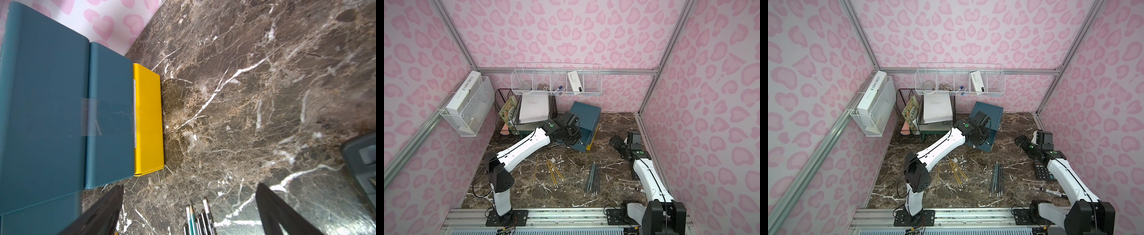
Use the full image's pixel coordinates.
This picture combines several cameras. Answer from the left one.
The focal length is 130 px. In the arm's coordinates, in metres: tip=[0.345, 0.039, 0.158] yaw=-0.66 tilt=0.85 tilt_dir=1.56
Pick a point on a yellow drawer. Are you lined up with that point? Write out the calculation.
Yellow drawer: pixel (148, 118)
Spot straight below the gripper: (238, 165)
Gap right in the image ≈ -0.158 m
Gap up in the image ≈ 0.079 m
Image right, in the arm's axes = (cos(yaw), sin(yaw)) = (cos(-0.66), sin(-0.66)) = (0.790, -0.613)
Image up, in the arm's axes = (-sin(yaw), cos(yaw)) = (0.613, 0.790)
Move = gap right × image right + gap up × image up = -0.158 × (0.790, -0.613) + 0.079 × (0.613, 0.790) = (-0.076, 0.159) m
Goal = tip + move = (0.345, 0.039) + (-0.076, 0.159) = (0.269, 0.198) m
Length of the move = √((-0.076)² + 0.159²) = 0.176 m
Lined up (within 0.02 m)? 0.176 ≥ 0.02, so no
